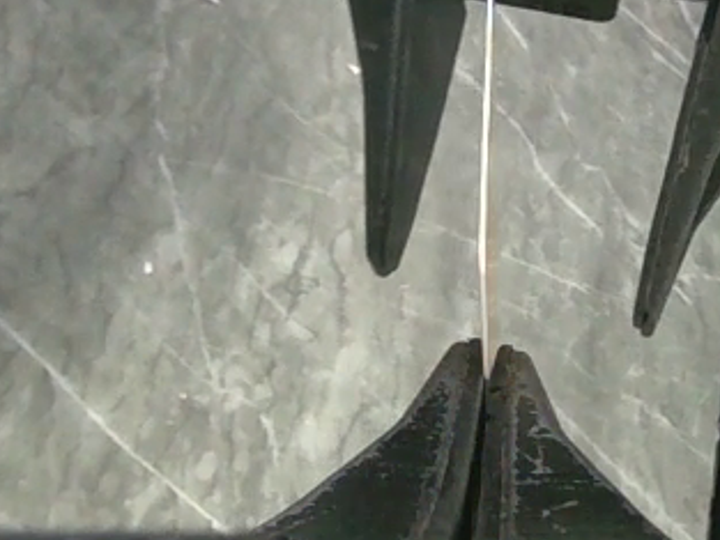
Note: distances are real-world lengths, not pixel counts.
Query: Let me check the distance from point (592, 286) to point (67, 403). Round it.
Result: Approximately 22 cm.
Query: What's the straight distance from point (37, 44) over to point (700, 412)? Round it.
Result: Approximately 31 cm.
Query: What is the depth value of point (242, 295)? Round it.
Result: Approximately 38 cm.
Query: Order point (700, 412) and point (562, 527) by distance to the camera: which is closest?
Result: Point (562, 527).
Query: Which would the camera see as farther away: point (705, 364) or point (67, 403)?
Result: Point (705, 364).
Query: So how far away from us is point (592, 286) in this picture? Round it.
Result: Approximately 44 cm.
Query: what is distance between point (562, 527) and point (242, 295)
Round it.
Result: Approximately 30 cm.
